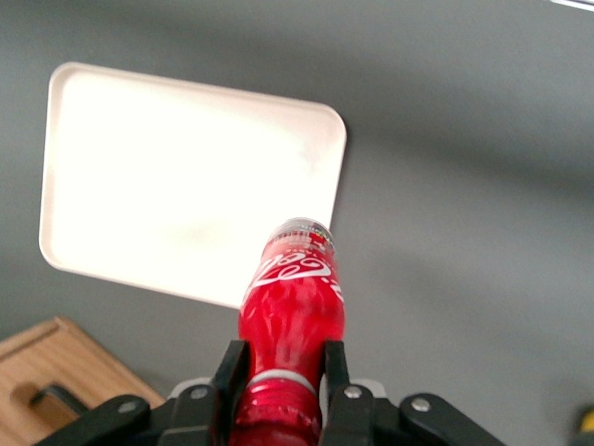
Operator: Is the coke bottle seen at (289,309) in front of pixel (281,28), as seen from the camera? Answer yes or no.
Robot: yes
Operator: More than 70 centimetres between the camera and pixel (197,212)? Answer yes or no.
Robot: no
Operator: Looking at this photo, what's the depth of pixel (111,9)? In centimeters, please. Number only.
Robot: 48.4
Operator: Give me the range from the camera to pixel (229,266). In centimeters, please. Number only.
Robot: 50.8
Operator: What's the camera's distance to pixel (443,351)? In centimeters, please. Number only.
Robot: 49.3
